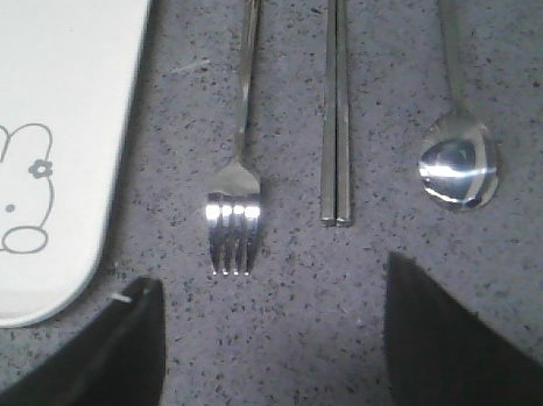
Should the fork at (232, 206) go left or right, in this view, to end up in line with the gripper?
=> Right.
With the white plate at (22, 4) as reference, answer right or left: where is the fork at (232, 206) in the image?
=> Right.
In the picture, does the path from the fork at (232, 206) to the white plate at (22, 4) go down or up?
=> Up.
